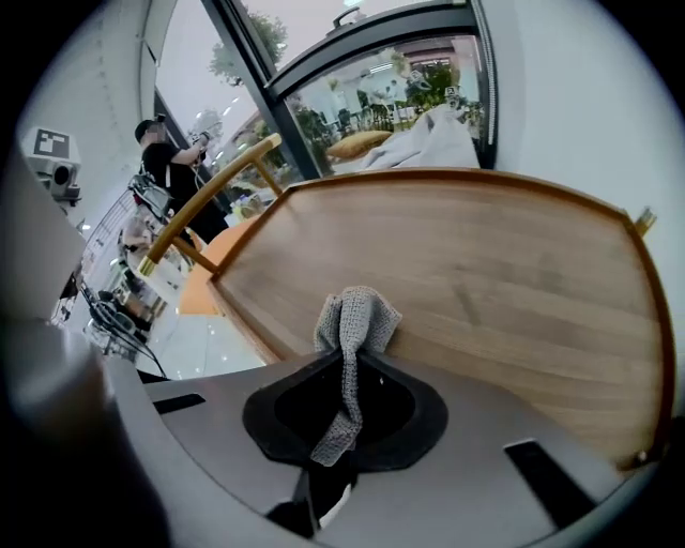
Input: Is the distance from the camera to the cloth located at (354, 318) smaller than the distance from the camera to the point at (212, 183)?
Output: Yes.
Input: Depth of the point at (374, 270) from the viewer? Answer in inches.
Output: 6.1 in.
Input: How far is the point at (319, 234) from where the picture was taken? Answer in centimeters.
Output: 21.9 cm.
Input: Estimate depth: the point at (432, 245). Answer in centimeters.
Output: 14.3 cm.
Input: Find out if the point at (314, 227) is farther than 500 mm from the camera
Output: No.
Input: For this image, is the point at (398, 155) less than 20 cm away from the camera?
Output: No.
